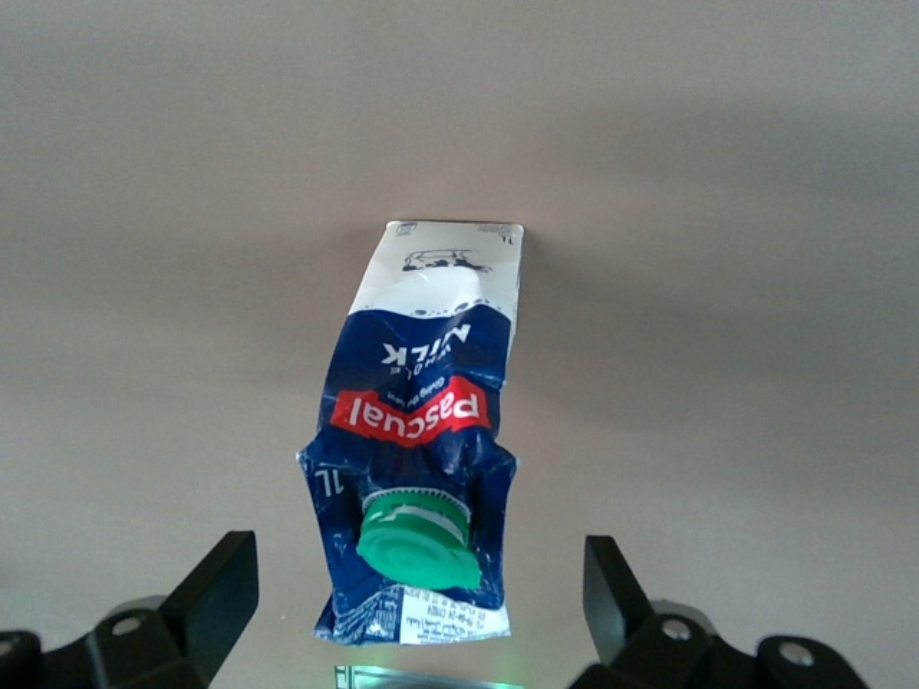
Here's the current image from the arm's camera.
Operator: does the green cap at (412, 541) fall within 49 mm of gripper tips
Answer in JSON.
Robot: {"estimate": true}
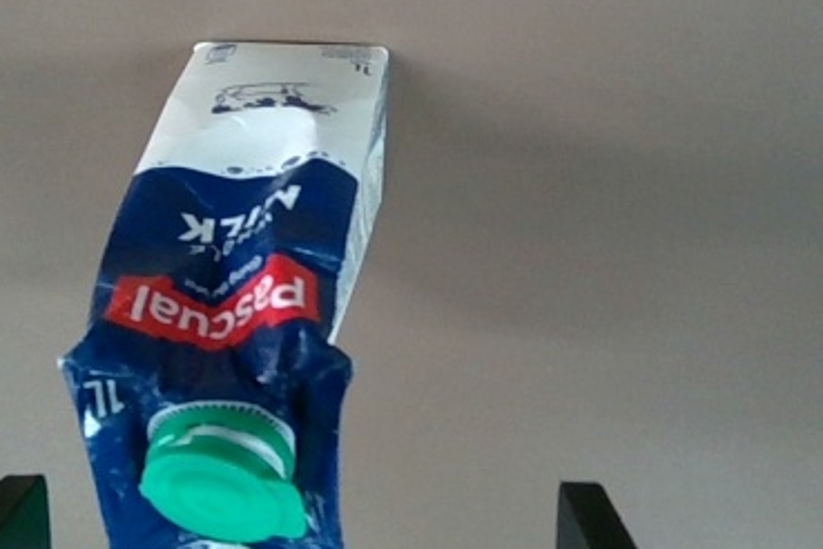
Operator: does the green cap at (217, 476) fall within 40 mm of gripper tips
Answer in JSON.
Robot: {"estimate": true}
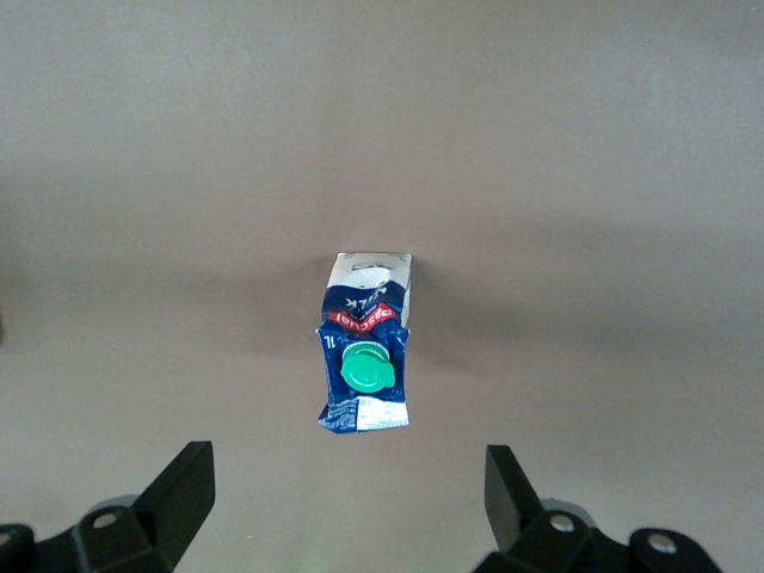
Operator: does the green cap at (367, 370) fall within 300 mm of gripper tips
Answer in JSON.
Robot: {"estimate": true}
